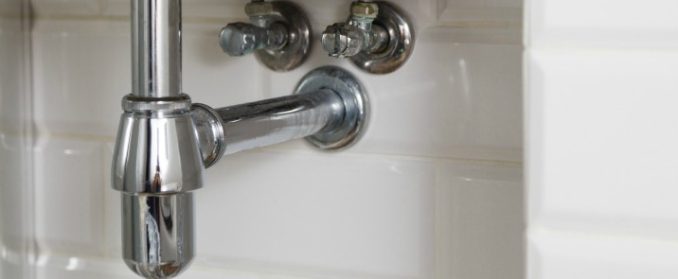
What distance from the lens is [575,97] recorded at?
1.65ft

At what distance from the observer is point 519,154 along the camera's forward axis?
0.73 m

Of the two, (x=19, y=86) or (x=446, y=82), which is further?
(x=19, y=86)

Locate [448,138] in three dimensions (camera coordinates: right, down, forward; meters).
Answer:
(0.08, 0.00, 0.75)

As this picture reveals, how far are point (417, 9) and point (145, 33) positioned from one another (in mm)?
232

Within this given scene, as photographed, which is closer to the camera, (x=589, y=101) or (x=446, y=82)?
(x=589, y=101)

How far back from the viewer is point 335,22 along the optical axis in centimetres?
77

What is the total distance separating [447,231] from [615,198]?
0.27 metres

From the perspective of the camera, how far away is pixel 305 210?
810 millimetres

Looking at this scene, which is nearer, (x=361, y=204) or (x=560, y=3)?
(x=560, y=3)

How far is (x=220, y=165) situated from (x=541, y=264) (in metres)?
0.38

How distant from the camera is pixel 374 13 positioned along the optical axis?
27.6 inches

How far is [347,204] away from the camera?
31.2 inches

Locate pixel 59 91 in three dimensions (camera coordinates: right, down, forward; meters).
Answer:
(-0.25, -0.04, 0.89)

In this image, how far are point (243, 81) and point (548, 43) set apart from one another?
362 millimetres

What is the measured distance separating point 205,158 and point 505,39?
24 centimetres

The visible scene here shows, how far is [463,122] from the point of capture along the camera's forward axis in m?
0.75

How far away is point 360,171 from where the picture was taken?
0.79 meters

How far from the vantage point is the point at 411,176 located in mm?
770

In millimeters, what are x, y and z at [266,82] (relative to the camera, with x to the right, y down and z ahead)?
(-58, -46, 807)

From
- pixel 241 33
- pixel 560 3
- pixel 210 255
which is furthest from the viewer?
pixel 210 255

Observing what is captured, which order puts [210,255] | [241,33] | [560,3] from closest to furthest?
[560,3]
[241,33]
[210,255]

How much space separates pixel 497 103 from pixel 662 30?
0.26 metres
